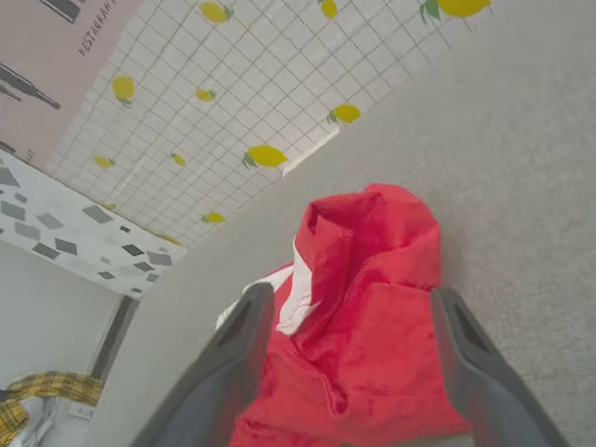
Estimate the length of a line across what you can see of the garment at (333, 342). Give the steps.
True size ≈ 12.0 cm
Endpoints: (313, 201), (348, 443)
Size in the image = √((348 − 313)² + (443 − 201)²) = 245 px
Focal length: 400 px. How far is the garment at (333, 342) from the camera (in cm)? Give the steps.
Depth = focal length × true size ÷ size in the image = 400 × 12.0 ÷ 245 = 19.6 cm
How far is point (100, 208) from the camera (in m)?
1.279
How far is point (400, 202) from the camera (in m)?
0.211
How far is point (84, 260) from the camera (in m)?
1.519
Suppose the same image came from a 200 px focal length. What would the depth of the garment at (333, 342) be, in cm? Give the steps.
Depth = focal length × true size ÷ size in the image = 200 × 12.0 ÷ 245 = 9.8 cm
